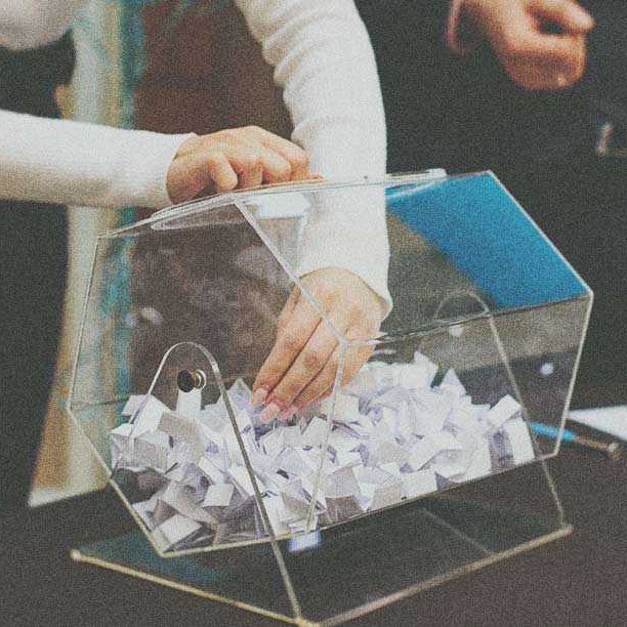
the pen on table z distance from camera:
98.4 cm
